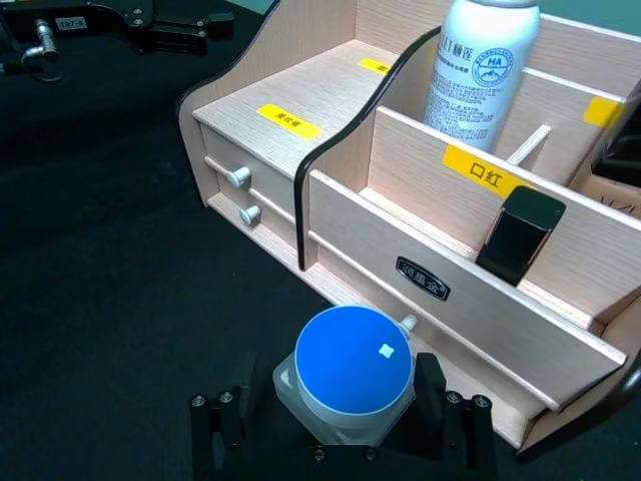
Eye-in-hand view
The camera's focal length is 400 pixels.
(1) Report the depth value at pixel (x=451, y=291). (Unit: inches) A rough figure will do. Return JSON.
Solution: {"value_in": 7}
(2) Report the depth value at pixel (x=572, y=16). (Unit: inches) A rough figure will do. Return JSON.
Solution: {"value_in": 14}
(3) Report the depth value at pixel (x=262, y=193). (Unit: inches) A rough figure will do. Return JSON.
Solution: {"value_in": 10}
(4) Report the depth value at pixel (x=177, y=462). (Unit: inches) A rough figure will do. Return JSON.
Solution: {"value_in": 8}
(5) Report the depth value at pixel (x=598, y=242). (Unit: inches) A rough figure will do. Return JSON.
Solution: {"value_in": 7}
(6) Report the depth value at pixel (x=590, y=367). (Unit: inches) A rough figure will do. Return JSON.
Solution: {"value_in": 6}
